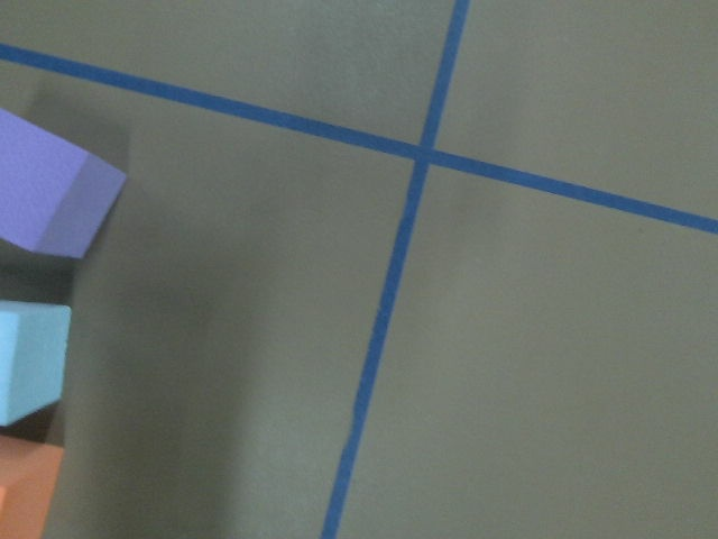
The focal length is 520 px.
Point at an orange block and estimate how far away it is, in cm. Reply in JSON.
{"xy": [28, 463], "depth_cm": 30.1}
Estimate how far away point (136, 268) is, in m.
0.33
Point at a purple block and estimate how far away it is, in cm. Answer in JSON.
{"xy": [58, 190], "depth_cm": 26.8}
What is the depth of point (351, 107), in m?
0.35
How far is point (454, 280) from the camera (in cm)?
35.1
